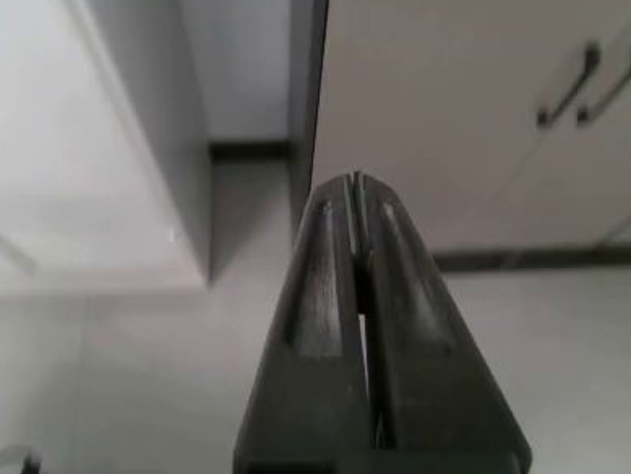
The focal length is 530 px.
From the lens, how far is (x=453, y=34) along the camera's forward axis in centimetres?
52.7

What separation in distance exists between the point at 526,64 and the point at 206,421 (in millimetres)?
831

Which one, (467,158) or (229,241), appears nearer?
(467,158)

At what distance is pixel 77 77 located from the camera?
53.1cm

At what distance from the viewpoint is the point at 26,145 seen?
641 mm

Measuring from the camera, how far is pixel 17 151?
0.651m

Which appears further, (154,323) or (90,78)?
(154,323)

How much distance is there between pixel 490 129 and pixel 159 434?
0.799 metres

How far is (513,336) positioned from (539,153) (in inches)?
19.88

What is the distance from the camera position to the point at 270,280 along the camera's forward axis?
1131 mm

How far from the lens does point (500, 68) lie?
58.5cm

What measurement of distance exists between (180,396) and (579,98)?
33.47 inches

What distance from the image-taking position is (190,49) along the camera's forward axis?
0.960m

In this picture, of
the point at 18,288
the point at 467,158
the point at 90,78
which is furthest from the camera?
the point at 18,288

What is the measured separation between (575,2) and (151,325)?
2.978 ft

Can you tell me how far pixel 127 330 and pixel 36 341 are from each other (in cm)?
17.1

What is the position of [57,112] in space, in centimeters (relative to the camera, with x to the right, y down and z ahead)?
(-28.2, -13.7, 58.5)

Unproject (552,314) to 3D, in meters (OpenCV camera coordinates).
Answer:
(0.513, 0.166, 1.169)

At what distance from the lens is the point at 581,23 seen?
531mm

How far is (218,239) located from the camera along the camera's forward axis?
1160mm

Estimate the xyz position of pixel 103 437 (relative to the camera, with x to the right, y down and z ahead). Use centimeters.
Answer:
(-39.5, 37.3, 101.4)

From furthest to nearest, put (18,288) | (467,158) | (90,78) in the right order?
(18,288) > (467,158) > (90,78)

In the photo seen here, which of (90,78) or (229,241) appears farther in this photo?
(229,241)
